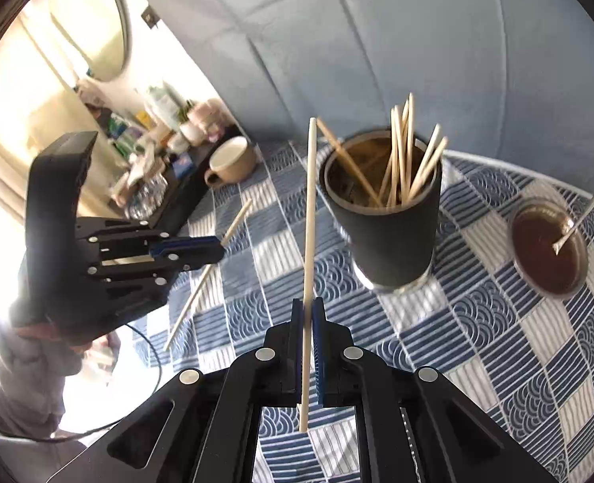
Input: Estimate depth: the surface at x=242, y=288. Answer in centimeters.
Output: 38.7 cm
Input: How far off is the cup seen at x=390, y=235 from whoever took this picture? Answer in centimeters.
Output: 18.9 cm
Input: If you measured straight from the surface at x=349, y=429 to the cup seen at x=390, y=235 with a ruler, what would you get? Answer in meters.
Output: 0.230 m
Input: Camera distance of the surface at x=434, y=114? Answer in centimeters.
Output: 30.4 cm
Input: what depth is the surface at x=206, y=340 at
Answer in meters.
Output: 0.364 m
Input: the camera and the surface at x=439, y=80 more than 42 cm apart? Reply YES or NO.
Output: NO
